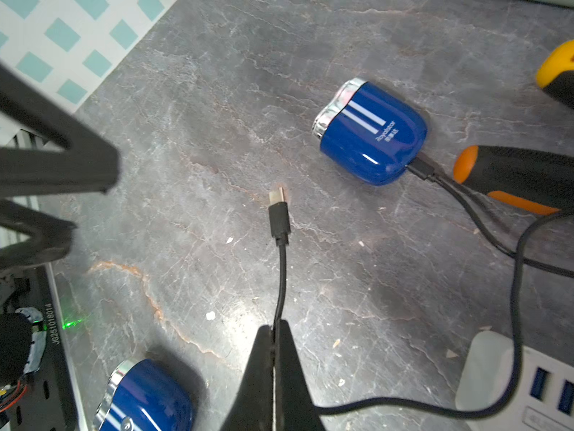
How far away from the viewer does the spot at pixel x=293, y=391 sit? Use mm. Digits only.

65

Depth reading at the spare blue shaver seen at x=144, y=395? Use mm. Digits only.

168

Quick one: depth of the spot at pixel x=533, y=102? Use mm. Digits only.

168

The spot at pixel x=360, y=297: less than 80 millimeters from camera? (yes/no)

No.

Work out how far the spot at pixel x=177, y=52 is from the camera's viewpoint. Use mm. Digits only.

283

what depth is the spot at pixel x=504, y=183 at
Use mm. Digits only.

140

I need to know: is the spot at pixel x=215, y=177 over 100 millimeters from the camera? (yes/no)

Yes.

